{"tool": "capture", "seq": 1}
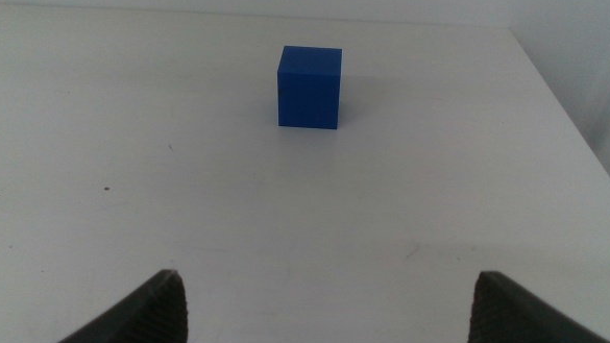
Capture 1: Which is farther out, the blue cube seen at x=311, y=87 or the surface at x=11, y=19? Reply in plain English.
My answer is the surface at x=11, y=19.
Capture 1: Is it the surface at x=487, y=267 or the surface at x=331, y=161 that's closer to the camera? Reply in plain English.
Closer: the surface at x=487, y=267
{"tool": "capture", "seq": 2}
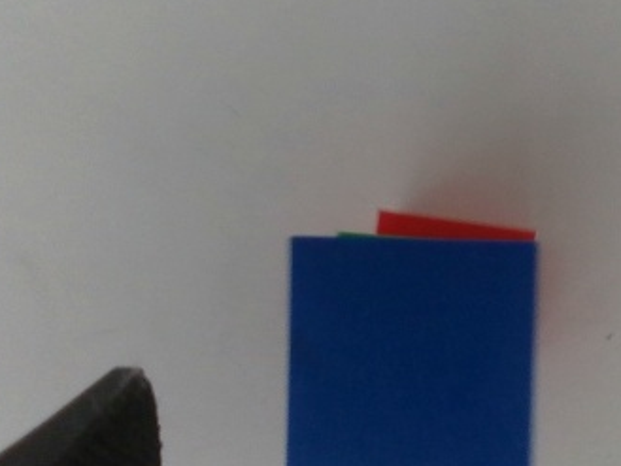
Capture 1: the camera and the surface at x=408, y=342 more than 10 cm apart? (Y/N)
Y
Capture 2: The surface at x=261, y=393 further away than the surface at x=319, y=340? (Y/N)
Y
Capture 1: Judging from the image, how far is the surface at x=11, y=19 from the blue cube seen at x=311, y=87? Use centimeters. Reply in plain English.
Approximately 43.4 cm.
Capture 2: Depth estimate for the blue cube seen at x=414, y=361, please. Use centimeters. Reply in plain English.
Approximately 18.4 cm.
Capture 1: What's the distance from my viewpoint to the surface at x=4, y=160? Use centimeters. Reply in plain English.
The surface at x=4, y=160 sits about 36.7 cm away.
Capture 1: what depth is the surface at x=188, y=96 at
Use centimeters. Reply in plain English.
45.6 cm, roughly.
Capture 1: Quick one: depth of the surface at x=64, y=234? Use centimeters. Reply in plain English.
Around 30.9 cm.
